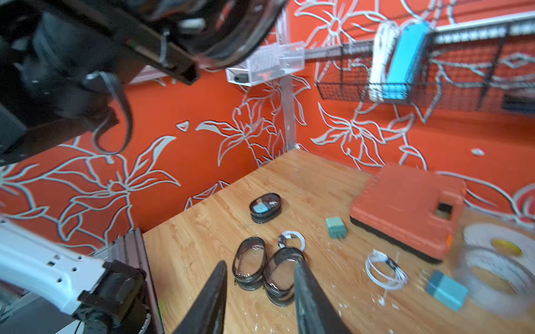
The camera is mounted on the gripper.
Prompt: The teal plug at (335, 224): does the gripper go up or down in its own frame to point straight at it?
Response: down

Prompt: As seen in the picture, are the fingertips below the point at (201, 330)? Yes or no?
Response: No.

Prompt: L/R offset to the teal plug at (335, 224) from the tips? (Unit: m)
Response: 0.187 right

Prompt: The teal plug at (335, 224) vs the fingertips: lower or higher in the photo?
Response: Higher.

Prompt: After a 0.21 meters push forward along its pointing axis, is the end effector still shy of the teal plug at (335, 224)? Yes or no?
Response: Yes.

